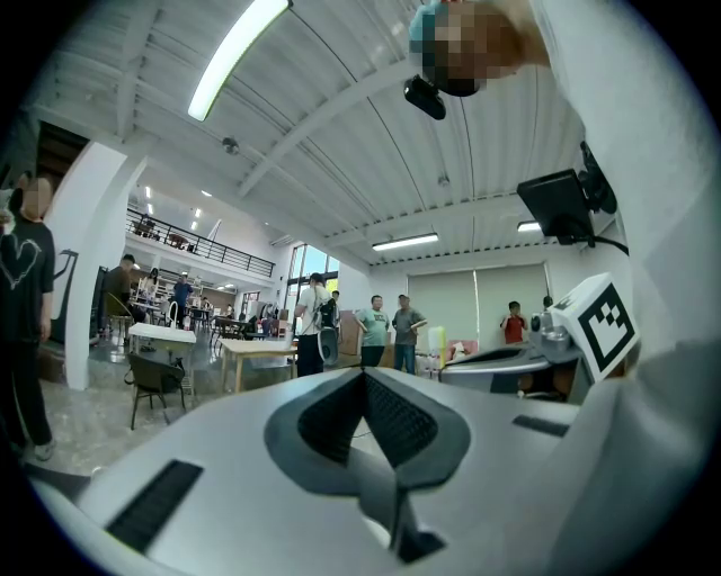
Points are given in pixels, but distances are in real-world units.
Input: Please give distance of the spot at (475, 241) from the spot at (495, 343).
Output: approx. 223 cm
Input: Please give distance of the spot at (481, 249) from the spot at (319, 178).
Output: approx. 354 cm
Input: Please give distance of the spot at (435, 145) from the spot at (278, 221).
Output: approx. 240 cm
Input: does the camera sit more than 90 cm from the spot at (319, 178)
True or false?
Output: true
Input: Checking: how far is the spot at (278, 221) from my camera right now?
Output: approx. 249 cm
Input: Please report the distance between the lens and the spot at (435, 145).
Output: approx. 131 cm
